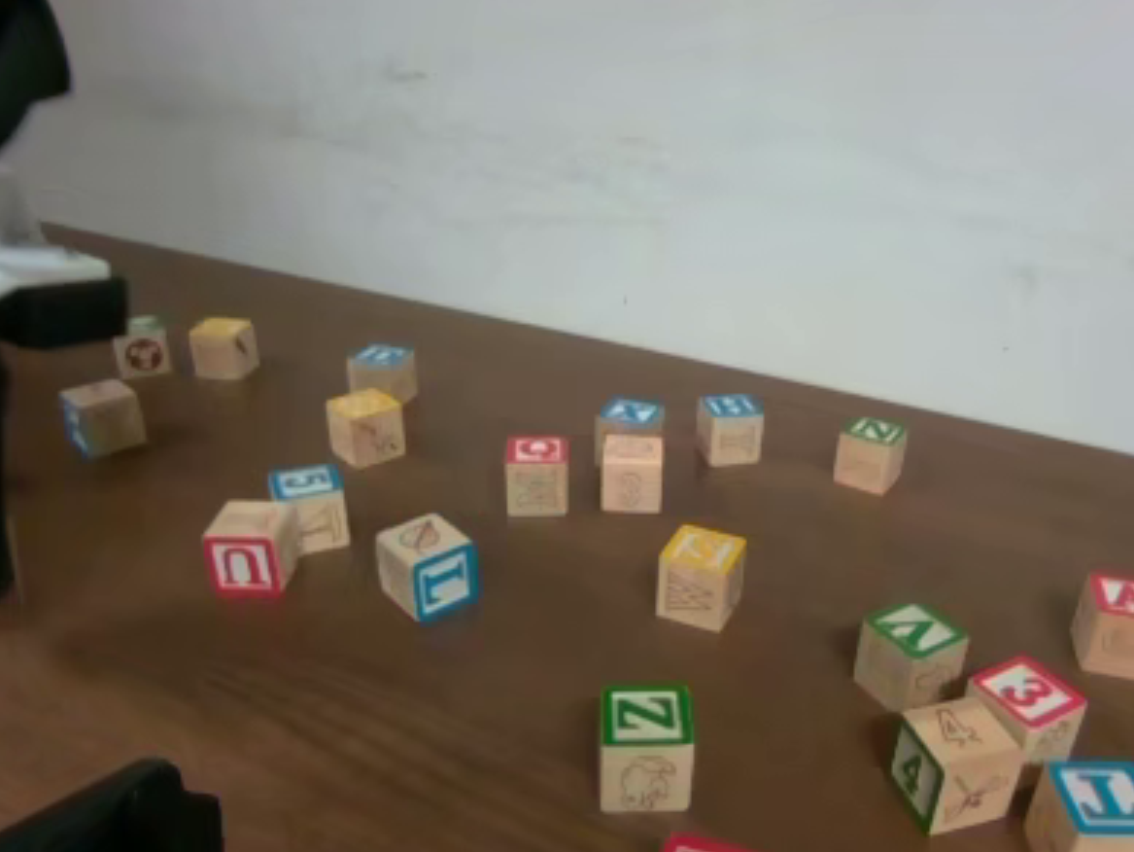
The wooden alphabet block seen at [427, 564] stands 3.2 centimeters high.
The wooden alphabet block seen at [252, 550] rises 3.1 centimeters from the work surface.
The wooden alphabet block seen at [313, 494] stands 3.1 centimeters high.
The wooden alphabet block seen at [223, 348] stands 3.0 centimeters high.
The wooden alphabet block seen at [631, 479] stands 3.3 centimeters high.
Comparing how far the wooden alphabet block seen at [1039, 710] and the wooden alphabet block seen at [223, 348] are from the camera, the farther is the wooden alphabet block seen at [223, 348].
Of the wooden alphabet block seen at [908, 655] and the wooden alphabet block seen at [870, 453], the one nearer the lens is the wooden alphabet block seen at [908, 655].
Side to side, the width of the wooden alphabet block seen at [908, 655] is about 3.7 centimeters.
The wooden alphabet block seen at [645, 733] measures 2.9 centimeters across.
